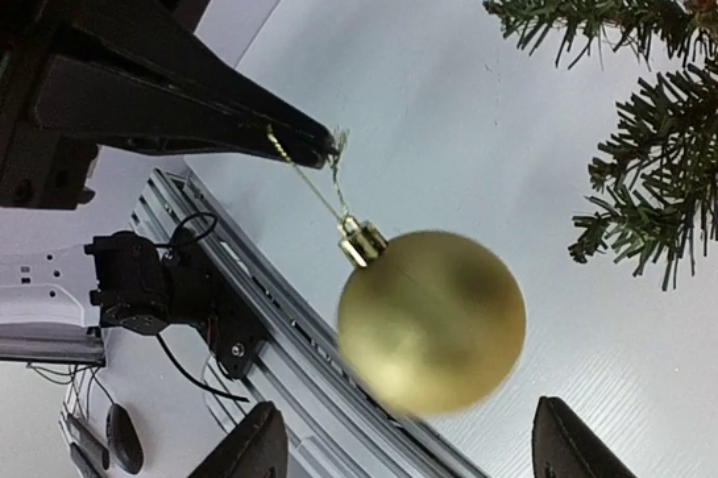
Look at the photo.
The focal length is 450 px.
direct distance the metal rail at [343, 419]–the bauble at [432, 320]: 12.0 inches.
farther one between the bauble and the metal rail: The metal rail.
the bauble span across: 2.1 inches.
